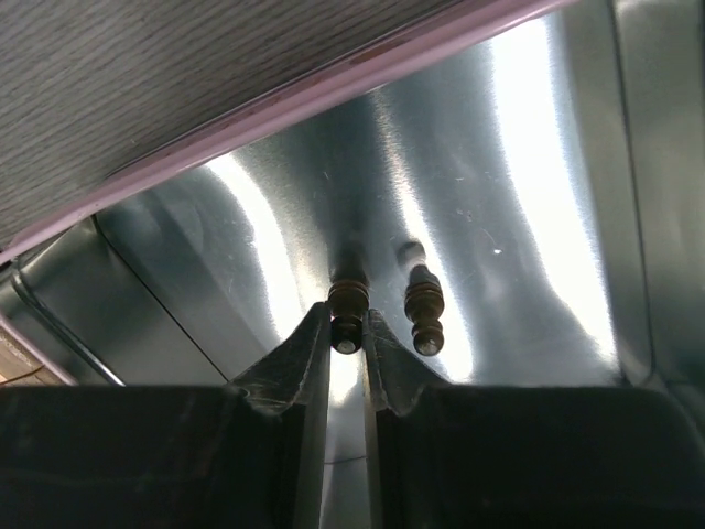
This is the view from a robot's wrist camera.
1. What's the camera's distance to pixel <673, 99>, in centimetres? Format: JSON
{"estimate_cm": 12.7}
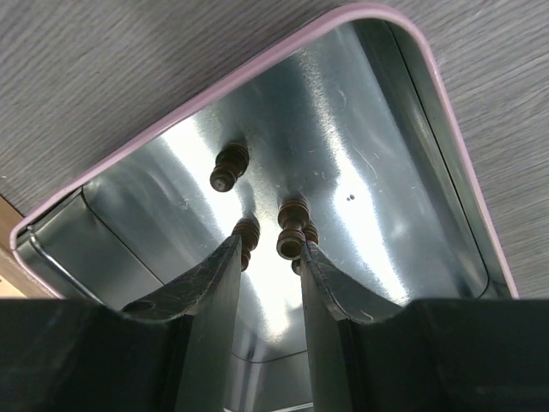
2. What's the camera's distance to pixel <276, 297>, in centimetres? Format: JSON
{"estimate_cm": 21.7}
